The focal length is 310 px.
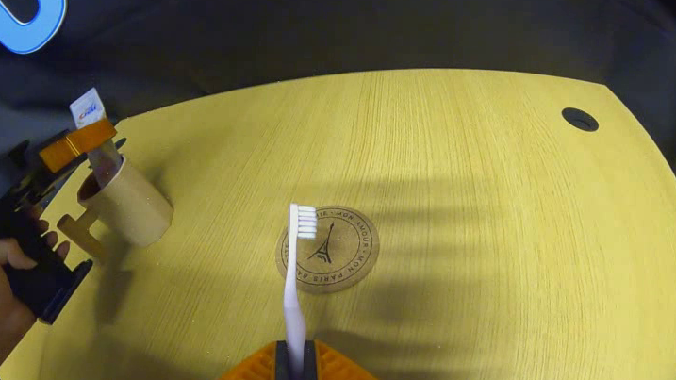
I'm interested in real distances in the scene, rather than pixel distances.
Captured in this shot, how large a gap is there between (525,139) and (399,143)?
0.514ft

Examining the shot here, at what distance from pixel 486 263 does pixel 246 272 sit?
0.201 metres

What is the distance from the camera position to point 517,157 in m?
0.286

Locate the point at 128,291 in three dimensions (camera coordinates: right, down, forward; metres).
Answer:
(-0.221, 0.123, 0.253)

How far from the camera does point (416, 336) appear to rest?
0.184 metres

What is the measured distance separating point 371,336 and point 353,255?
7.6 centimetres

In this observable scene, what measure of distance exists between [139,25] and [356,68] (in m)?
0.374

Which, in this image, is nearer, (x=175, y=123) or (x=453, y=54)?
(x=453, y=54)

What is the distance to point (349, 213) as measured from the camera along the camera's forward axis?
27.4 cm

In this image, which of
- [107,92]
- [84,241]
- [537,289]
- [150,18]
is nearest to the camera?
[537,289]

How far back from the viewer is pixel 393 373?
0.549ft

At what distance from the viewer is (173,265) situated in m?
0.270

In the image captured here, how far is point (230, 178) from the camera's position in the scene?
35.1cm

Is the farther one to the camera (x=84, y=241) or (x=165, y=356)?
(x=84, y=241)

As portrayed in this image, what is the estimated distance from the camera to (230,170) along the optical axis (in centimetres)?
36.4

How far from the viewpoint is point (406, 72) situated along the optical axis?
0.448 metres

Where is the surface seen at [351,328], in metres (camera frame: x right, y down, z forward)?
(0.013, 0.111, 0.197)

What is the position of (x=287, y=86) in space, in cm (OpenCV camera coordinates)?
(-8.1, -20.6, 49.7)

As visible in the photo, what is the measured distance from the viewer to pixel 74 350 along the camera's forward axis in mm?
199

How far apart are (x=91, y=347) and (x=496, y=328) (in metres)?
0.385

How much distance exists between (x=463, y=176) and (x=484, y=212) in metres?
0.050

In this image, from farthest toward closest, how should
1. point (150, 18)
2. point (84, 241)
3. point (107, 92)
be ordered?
point (107, 92), point (150, 18), point (84, 241)

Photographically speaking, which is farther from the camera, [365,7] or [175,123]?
[175,123]
